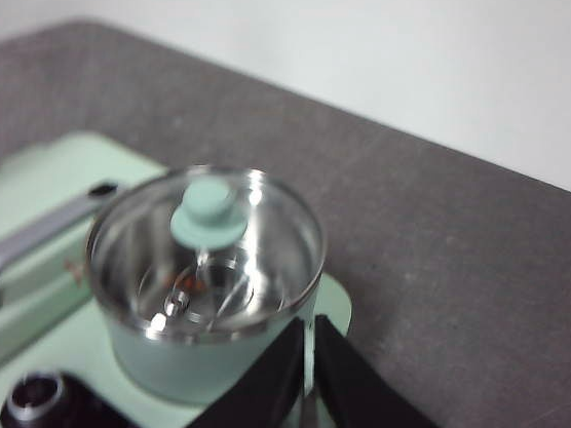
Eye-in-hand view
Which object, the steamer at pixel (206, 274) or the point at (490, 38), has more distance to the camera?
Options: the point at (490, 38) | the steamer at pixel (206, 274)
the point at (490, 38)
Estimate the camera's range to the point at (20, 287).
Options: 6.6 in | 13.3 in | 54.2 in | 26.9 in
13.3 in
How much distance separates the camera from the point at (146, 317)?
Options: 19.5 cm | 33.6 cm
33.6 cm
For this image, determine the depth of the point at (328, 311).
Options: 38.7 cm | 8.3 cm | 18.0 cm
38.7 cm
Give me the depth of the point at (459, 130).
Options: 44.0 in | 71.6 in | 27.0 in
27.0 in
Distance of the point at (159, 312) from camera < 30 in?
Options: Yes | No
Yes
